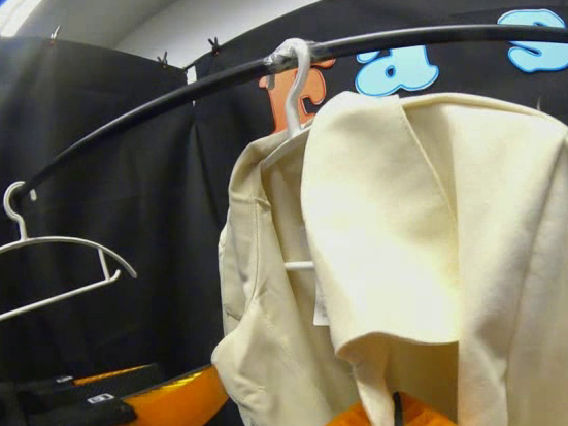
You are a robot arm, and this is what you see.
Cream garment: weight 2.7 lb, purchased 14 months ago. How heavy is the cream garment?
The cream garment weighs 2.7 lb.

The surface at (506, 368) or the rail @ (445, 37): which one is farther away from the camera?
the rail @ (445, 37)

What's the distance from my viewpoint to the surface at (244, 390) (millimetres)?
227 millimetres

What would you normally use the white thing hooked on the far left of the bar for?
Hanging up clothes

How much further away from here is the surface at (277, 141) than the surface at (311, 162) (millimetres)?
93 millimetres

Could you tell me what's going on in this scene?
A cream garment hangs from a dark bar that crosses the view, with an empty white hanger further along on the left. Black cloth covers the background, and colourful letter cutouts are fixed to it near the top. Some orange and black parts show along the bottom edge.

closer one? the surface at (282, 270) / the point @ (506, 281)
the point @ (506, 281)

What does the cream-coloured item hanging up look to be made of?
It looks like it's made of soft woven or knitted fabric.

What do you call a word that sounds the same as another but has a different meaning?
A word like that is called a homophone.

